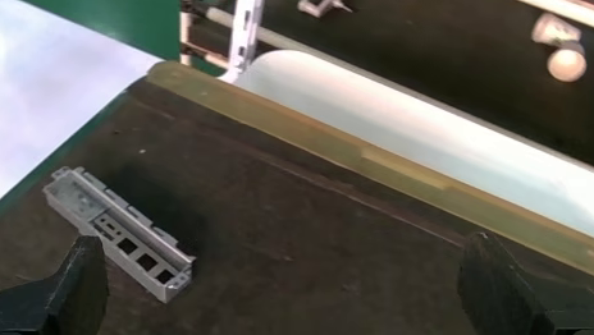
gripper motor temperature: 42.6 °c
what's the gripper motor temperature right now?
the gripper motor is at 42.6 °c.
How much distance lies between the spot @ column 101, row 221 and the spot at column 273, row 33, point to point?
995 mm
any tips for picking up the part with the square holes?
grip it across its narrow sides, minding the edges
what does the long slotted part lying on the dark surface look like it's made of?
it looks like it's made of grey metal.
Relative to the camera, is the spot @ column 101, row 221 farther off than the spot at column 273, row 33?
No
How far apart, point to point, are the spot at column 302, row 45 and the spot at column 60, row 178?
972 mm
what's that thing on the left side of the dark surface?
it's a long, narrow grey bracket-like part with square cutouts in it.
